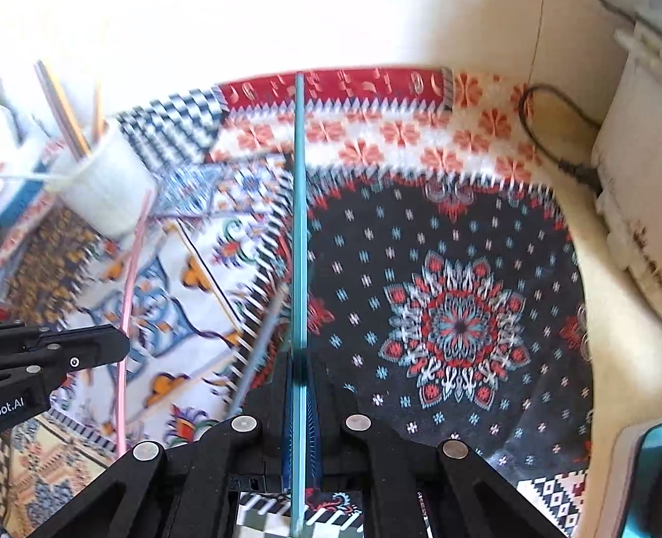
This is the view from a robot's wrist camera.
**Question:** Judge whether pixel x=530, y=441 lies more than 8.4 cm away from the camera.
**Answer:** Yes.

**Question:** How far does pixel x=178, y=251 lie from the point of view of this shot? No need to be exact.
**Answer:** 24 cm.

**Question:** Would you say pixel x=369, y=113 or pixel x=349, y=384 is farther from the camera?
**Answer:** Pixel x=369, y=113.

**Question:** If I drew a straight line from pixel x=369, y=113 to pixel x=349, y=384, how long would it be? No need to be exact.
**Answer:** 26 cm.

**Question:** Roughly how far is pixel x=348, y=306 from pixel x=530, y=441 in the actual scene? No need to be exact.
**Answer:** 16 cm.

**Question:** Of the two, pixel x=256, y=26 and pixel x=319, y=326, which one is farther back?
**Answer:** Pixel x=256, y=26.

